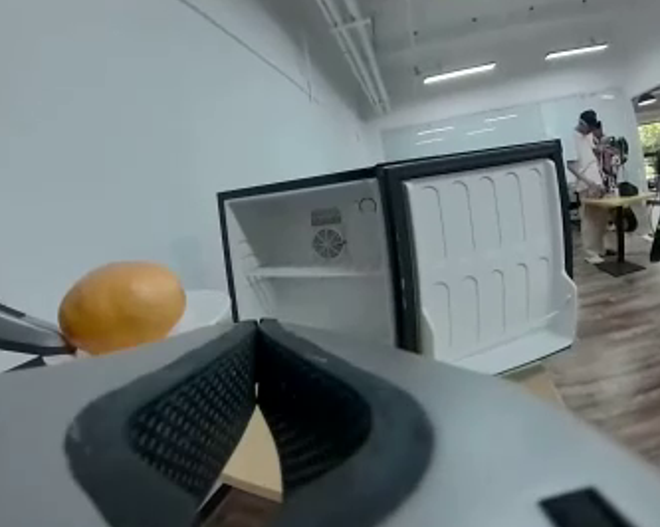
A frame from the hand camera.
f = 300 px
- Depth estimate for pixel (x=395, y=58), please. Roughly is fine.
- That's 382 cm.
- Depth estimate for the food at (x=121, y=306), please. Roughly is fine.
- That's 15 cm.
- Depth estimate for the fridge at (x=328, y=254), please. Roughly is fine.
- That's 83 cm.
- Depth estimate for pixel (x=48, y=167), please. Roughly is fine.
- That's 46 cm.
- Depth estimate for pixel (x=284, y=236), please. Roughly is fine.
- That's 86 cm.
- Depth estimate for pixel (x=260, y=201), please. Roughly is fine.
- That's 66 cm.
